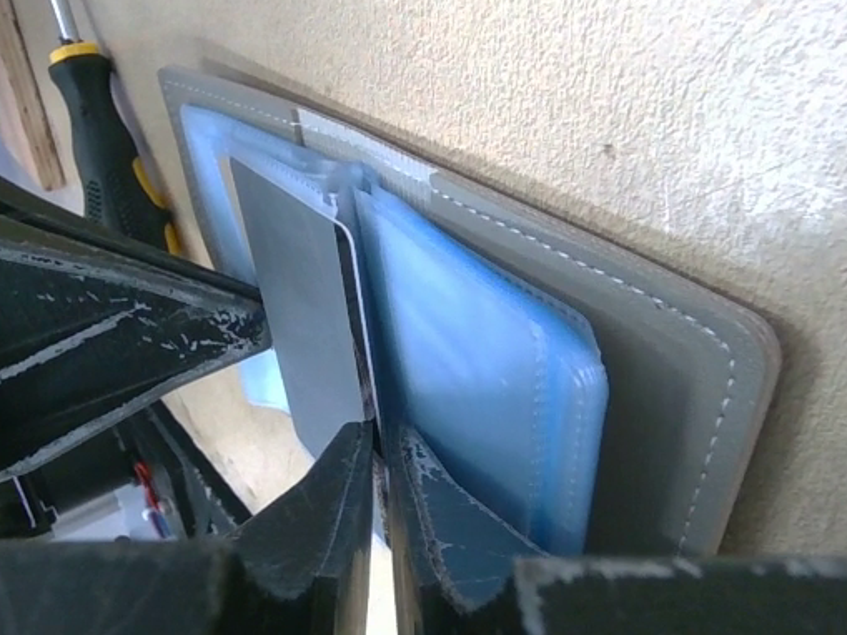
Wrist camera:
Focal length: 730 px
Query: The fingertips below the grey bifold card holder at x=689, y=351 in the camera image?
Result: yes
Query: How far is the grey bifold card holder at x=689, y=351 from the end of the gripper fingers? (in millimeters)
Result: 75
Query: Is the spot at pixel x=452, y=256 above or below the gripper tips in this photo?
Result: above
